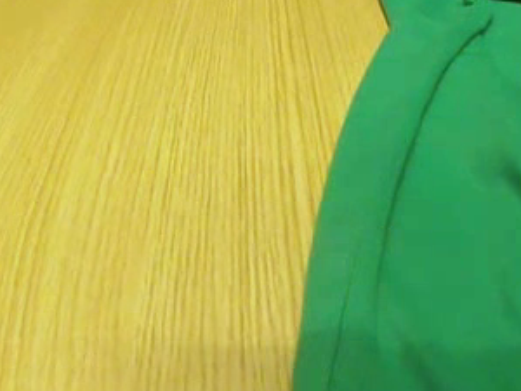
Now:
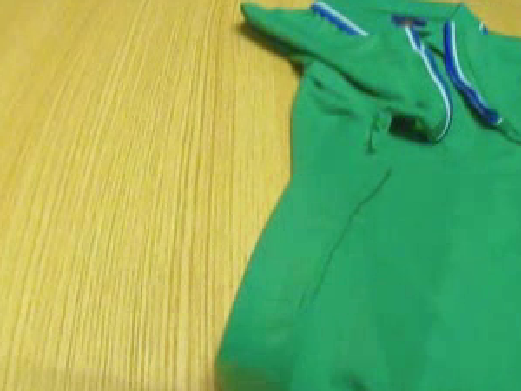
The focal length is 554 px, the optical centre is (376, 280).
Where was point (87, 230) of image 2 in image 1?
[177, 121]
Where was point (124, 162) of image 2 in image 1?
[209, 64]
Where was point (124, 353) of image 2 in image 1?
[234, 227]
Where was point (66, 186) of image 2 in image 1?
[148, 91]
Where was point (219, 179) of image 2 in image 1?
[318, 66]
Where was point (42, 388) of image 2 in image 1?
[131, 276]
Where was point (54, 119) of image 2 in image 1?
[126, 44]
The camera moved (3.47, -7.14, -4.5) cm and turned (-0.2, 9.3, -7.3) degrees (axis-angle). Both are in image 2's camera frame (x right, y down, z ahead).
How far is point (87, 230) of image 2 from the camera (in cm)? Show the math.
In image 1: (177, 121)
Lens distortion: too large to triangulate
Depth: about 27.5 cm
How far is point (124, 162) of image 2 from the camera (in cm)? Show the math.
In image 1: (209, 64)
Lens distortion: too large to triangulate
Depth: about 31.2 cm
